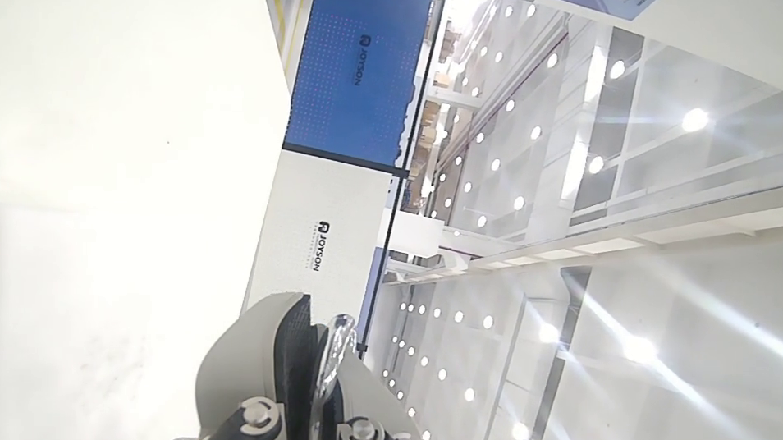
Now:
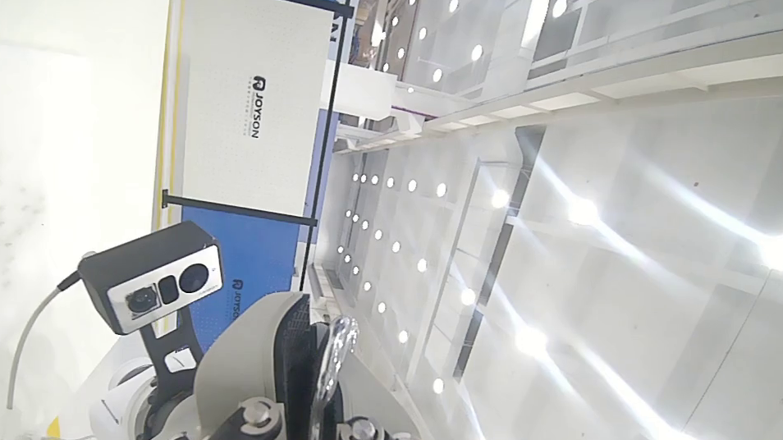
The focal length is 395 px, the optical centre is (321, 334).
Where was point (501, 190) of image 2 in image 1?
[550, 324]
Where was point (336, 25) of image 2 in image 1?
[393, 181]
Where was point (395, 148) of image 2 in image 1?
[441, 282]
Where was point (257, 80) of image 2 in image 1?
[322, 224]
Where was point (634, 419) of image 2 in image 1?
out of view
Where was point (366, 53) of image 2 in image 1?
[416, 202]
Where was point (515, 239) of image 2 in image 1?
[567, 374]
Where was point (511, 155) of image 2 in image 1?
[558, 293]
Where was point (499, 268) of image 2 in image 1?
[553, 403]
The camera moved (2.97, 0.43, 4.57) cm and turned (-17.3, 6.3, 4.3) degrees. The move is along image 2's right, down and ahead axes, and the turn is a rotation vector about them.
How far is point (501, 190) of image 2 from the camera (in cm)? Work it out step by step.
In image 1: (550, 324)
Lens distortion: small
Without the rotation = (550, 324) rotated by (17.3, -6.3, -4.3) degrees = (501, 188)
Shift in y = 188 − 190 = -2 px, too small to triangulate
Depth ≈ 740.0 cm
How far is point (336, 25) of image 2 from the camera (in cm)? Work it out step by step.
In image 1: (393, 181)
Lens distortion: too large to triangulate
Depth ≈ 269.4 cm
